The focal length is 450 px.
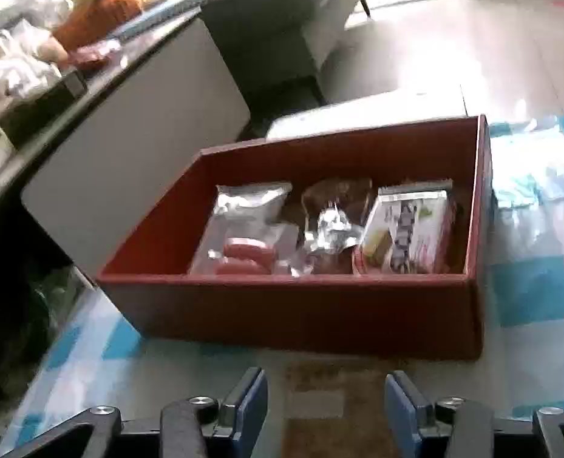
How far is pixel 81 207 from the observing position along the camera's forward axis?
2.020ft

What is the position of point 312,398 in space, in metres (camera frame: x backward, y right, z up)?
(-0.263, 0.018, -0.103)

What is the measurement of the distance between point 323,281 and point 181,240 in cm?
21.8

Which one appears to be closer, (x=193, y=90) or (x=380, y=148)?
(x=380, y=148)

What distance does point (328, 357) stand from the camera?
0.282 metres

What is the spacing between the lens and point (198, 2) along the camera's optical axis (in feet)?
3.219

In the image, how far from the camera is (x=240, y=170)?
17.38 inches

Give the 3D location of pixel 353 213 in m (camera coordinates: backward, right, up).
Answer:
(-0.358, 0.057, 0.012)

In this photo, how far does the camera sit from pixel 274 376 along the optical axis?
11.33 inches

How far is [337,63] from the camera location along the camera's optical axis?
4.679 ft

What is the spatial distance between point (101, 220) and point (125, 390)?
0.377m

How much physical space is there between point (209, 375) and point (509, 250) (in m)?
0.233

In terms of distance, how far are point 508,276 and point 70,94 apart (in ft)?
2.252

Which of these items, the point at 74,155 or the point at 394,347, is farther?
the point at 74,155

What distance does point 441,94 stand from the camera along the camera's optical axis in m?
0.538

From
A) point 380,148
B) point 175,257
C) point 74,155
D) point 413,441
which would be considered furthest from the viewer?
point 74,155

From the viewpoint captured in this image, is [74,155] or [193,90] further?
[193,90]

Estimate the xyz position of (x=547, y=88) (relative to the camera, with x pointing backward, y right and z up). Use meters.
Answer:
(-0.888, 0.603, 0.346)

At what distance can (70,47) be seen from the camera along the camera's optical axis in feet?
4.108

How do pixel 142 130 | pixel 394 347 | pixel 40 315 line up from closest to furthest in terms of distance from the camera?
pixel 394 347 → pixel 40 315 → pixel 142 130

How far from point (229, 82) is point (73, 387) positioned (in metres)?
0.772

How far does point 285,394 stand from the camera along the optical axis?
0.895ft

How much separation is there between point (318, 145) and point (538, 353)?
0.820 feet
